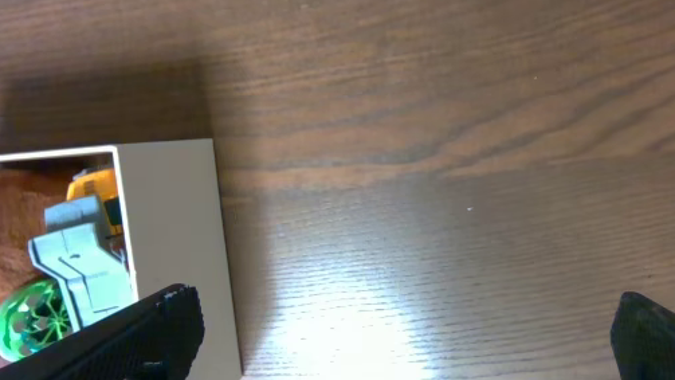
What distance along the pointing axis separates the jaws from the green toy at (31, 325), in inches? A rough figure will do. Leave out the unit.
5
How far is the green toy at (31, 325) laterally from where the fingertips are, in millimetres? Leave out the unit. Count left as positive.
226
